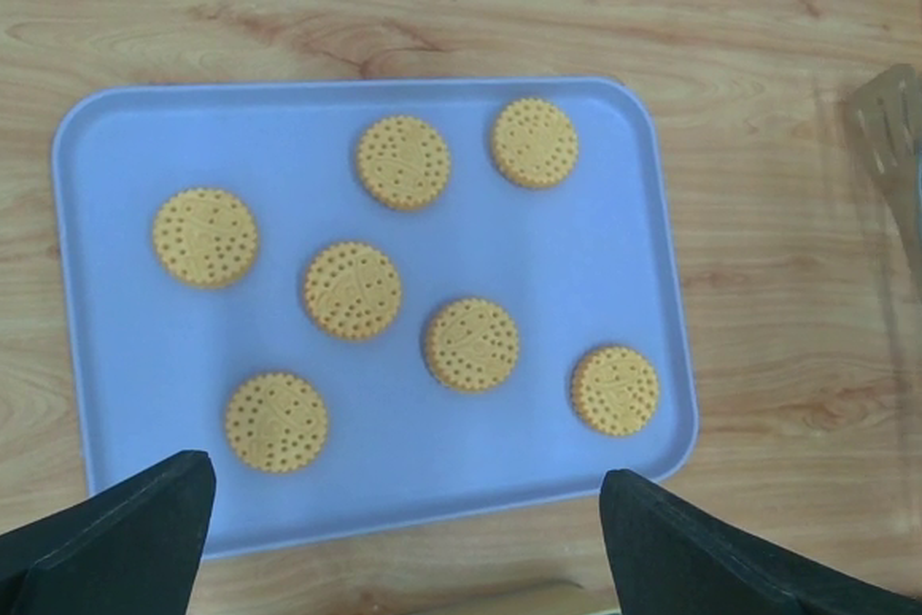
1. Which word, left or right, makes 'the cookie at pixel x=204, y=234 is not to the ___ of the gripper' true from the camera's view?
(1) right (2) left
(1)
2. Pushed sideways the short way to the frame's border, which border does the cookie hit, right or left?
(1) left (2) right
(1)
